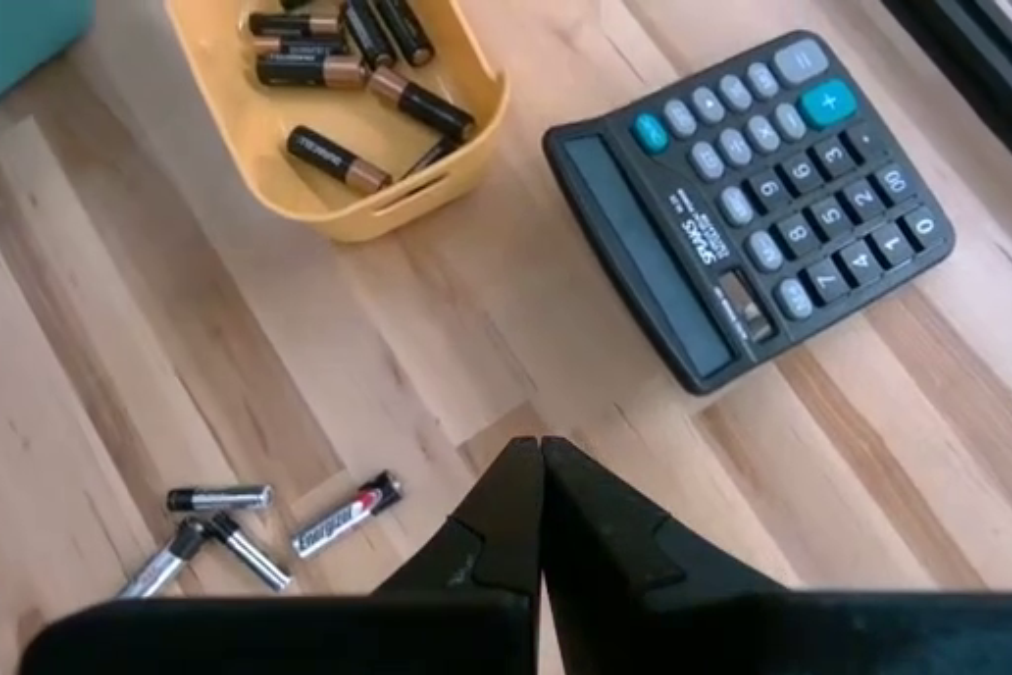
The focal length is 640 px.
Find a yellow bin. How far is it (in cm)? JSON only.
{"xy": [257, 114], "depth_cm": 29.5}
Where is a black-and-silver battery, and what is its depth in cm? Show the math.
Pixel: (379, 493)
Edges: (295, 550), (399, 480)
Size in pixels = √((399 - 295)² + (550 - 480)²) = 125 px
True size ≈ 5.2 cm
Depth = focal length · true size / size in pixels = 640 · 5.2 / 125 = 26.6 cm
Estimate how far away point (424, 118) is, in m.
0.285
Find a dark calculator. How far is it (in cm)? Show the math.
Pixel: (758, 212)
Edges: (683, 81), (824, 328)
Size in pixels = √((824 - 683)² + (328 - 81)²) = 284 px
True size ≈ 11.9 cm
Depth = focal length · true size / size in pixels = 640 · 11.9 / 284 = 26.8 cm
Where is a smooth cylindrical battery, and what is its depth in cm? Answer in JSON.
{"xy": [408, 97], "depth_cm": 28.3}
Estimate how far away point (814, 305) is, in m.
0.252
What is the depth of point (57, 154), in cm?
30.5
